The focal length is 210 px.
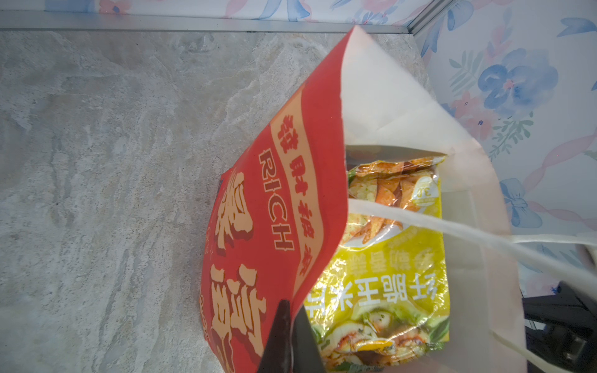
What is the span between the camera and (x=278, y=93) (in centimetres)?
38.5

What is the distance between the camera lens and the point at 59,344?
0.702ft

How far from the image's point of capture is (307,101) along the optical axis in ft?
0.265

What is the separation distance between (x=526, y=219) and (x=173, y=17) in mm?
968

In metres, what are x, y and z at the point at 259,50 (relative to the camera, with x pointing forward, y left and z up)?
(0.384, 0.065, 0.239)

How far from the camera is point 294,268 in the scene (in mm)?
83

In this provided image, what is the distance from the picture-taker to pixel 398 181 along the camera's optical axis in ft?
0.478

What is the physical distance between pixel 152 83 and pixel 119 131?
79mm

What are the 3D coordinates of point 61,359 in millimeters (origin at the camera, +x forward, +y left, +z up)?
(213, 239, -163)

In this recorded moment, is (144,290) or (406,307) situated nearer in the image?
(406,307)

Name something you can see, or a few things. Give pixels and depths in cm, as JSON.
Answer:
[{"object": "yellow snack packet", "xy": [394, 264], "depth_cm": 14.3}]

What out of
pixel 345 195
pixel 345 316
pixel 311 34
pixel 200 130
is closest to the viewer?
pixel 345 195

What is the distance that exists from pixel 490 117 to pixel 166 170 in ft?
2.688

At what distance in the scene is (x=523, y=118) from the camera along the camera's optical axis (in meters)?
0.547

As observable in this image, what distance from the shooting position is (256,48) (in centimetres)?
38.2

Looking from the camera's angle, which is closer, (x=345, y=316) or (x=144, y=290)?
(x=345, y=316)

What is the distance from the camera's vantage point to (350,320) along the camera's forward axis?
134 mm

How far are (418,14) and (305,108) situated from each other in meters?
0.811
